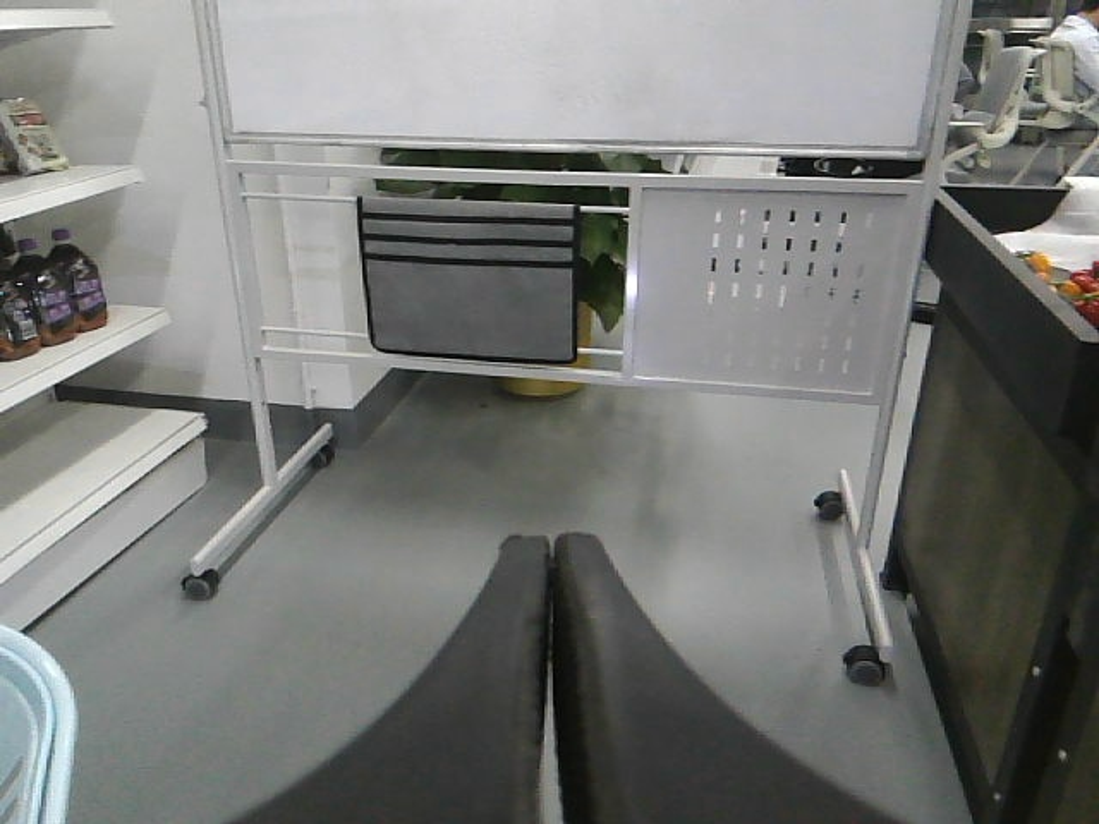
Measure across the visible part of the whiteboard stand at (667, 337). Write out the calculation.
True size ≈ 119.6 cm
Opposite edges: (243, 331), (905, 341)
Size in the image = √((905 - 243)² + (341 - 331)²) = 662 px
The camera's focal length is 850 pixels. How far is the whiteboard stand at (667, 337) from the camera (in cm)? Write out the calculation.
Distance = focal length × true size / size in the image = 850 × 119.6 / 662 = 153.6 cm
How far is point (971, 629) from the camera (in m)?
1.153
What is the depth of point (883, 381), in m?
1.431
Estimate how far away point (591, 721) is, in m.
0.074
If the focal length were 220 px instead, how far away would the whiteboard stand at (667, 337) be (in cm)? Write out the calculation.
Distance = focal length × true size / size in the image = 220 × 119.6 / 662 = 39.7 cm
